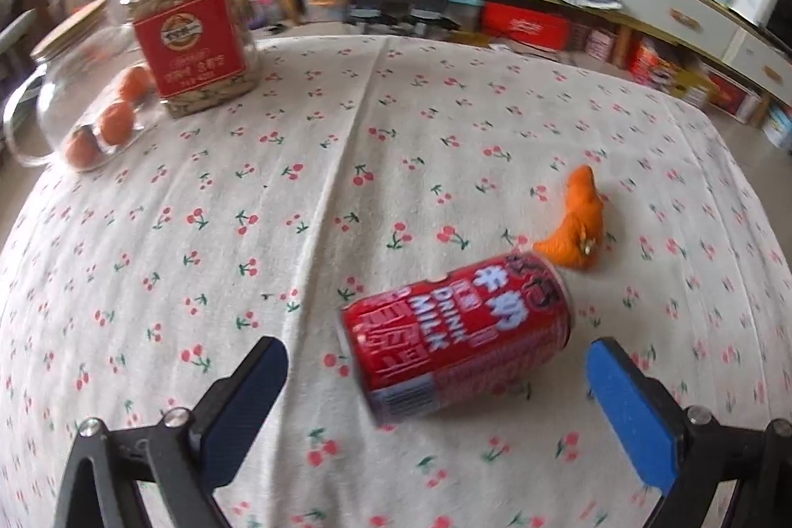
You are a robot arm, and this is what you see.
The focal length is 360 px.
Between the red milk drink can at column 426, row 345 and the orange scrap at column 572, row 245, which is nearer the lens? -> the red milk drink can
Could you estimate how far the red label at column 190, row 44 is from the camera? Answer in mm. -> about 186 millimetres
Please work out how wide the red milk drink can at column 426, row 345 is. Answer in mm. -> about 45 millimetres
